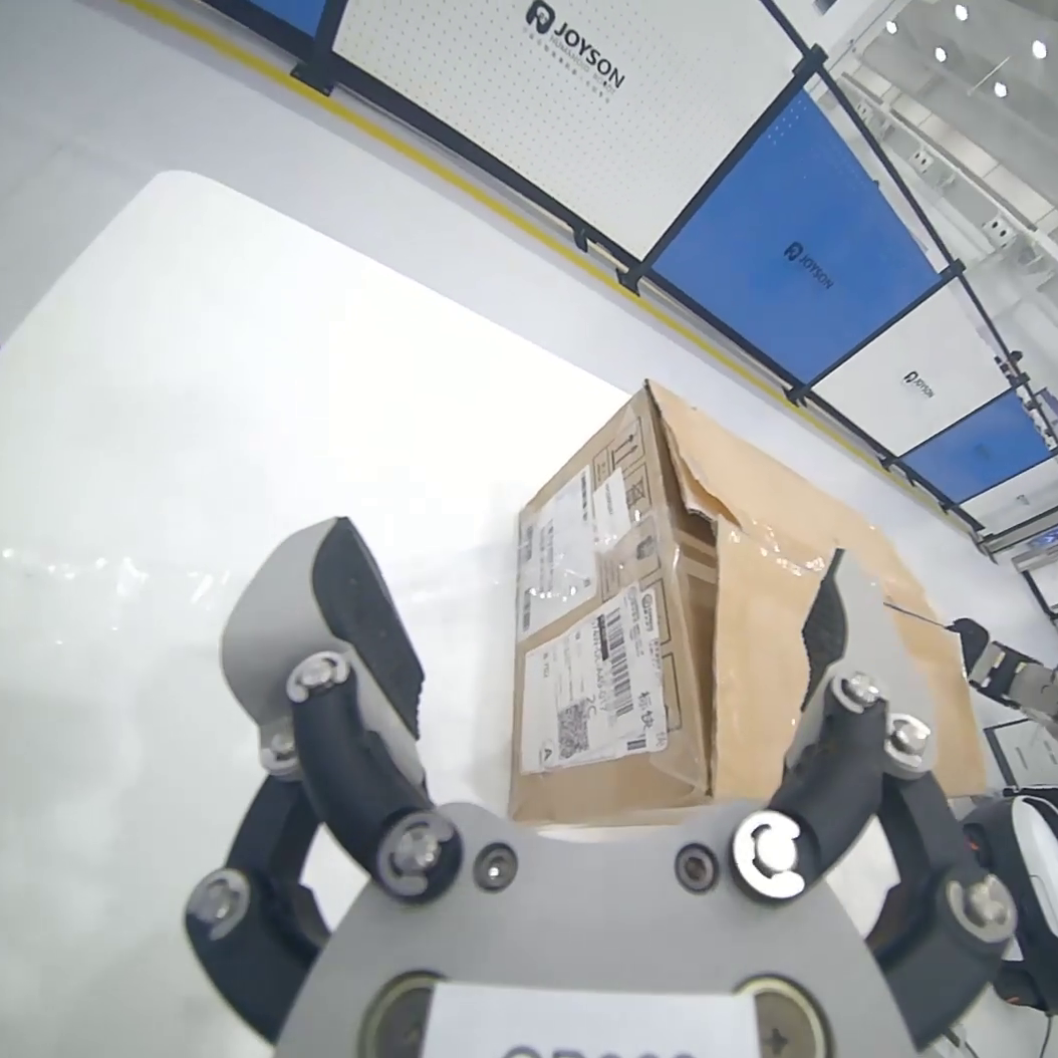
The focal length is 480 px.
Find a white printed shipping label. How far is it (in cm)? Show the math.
Location: (592, 686)
Endpoints: (584, 617), (595, 762)
Size in pixels = sqrt((595 - 584)^2 + (762 - 617)^2) = 145 px
Real size: about 7.7 cm
Distance from the camera = focal length * real size / size in pixels = 480 * 7.7 / 145 = 25.5 cm
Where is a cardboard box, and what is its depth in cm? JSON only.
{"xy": [673, 557], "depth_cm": 23.9}
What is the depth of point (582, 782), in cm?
23.7
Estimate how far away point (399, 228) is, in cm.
157.2
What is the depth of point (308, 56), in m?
1.560
